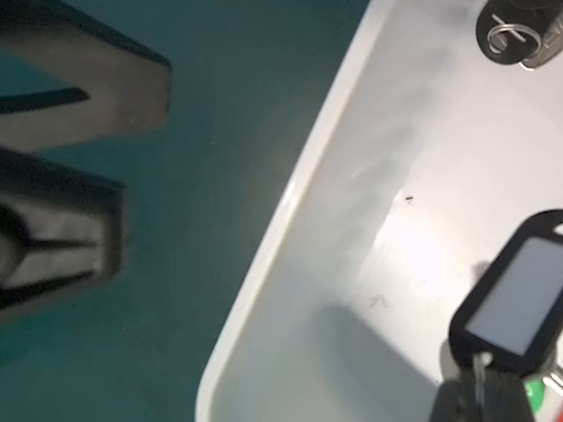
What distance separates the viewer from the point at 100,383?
337mm

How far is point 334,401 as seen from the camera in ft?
0.729

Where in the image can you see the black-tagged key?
(525, 292)

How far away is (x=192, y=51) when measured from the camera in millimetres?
242

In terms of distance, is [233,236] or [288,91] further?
[233,236]

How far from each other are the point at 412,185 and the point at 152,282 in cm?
15.1

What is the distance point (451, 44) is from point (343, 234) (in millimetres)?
81

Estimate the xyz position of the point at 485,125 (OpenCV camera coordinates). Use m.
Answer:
(0.072, -0.028, 0.172)

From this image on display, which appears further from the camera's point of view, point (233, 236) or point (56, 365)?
point (56, 365)

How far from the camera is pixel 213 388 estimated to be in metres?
0.183

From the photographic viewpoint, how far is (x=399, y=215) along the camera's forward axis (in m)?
0.201

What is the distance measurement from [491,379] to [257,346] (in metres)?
0.122

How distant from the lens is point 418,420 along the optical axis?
0.221 m

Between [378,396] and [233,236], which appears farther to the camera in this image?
[233,236]

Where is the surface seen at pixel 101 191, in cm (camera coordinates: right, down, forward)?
(-2.5, -0.3, 8.9)

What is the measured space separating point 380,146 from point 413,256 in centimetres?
4.5

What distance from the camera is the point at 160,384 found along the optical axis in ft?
1.021

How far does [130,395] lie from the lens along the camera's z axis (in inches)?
12.85
